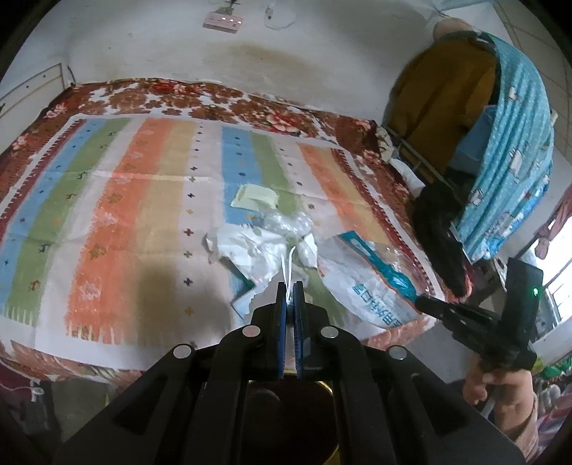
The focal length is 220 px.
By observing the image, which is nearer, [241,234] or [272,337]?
[272,337]

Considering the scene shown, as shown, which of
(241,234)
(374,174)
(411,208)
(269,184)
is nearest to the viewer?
(241,234)

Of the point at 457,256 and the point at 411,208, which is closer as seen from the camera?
the point at 457,256

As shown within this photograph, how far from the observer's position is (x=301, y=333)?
8.4cm

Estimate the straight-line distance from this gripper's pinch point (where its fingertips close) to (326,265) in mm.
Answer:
152

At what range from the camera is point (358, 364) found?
2.40 inches

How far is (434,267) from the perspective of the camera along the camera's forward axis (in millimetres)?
663

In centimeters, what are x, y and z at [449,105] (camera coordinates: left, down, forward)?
(-85.9, -70.5, 78.2)

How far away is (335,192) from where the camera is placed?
0.76m

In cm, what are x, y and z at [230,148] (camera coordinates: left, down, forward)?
(20.1, -30.2, 69.0)

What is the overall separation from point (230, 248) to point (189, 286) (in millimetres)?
104

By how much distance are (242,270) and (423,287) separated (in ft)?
1.83

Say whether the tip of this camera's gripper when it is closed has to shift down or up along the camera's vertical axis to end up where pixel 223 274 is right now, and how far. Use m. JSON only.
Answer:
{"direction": "down", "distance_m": 0.035}

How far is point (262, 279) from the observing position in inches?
13.54

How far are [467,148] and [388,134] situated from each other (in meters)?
0.64

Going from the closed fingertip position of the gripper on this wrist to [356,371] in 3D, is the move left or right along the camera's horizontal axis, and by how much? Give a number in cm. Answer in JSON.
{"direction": "right", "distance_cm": 2.1}

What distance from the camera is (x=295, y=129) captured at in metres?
1.00

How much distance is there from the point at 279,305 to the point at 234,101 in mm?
1124

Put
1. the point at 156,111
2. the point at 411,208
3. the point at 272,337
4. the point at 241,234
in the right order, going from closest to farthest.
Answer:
the point at 272,337 → the point at 241,234 → the point at 156,111 → the point at 411,208

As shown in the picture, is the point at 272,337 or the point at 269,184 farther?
the point at 269,184

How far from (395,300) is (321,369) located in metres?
0.22

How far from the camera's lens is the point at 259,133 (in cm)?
85.9

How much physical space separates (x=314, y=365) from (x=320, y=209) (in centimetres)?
60.5

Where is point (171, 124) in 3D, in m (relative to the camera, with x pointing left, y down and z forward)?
(0.447, -0.427, 0.669)

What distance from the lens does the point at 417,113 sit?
1.03 m

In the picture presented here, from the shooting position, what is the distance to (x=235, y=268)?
1.332 ft

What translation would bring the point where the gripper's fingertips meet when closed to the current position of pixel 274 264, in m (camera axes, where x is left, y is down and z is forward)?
(0.024, 0.012, 0.235)
